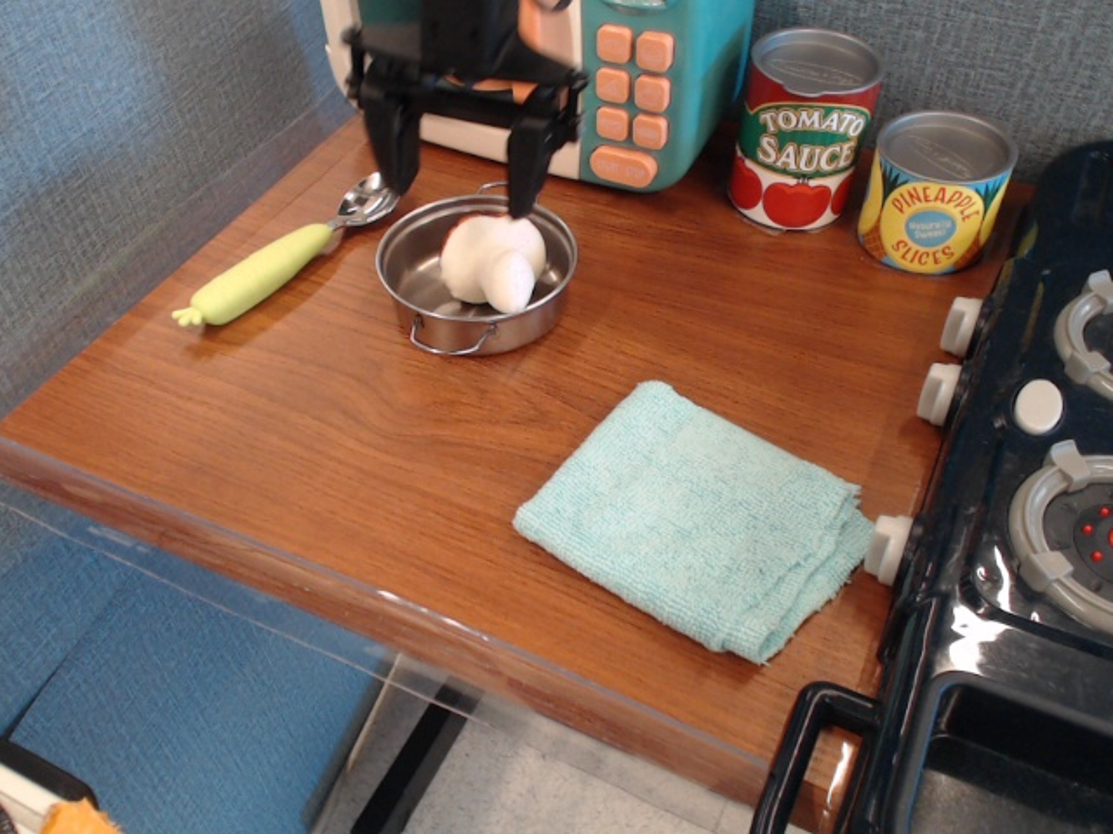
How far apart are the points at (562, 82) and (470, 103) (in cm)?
4.3
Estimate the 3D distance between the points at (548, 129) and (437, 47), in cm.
5.4
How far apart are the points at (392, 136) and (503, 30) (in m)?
0.065
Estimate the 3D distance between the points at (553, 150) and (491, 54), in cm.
5.7
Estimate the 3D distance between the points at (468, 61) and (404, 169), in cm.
6.8
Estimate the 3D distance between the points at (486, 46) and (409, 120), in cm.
6.6
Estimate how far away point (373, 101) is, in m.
0.439
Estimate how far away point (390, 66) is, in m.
0.442
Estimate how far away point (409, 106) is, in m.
0.448
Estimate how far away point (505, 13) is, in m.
0.423
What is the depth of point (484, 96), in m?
0.444
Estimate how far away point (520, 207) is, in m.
0.458
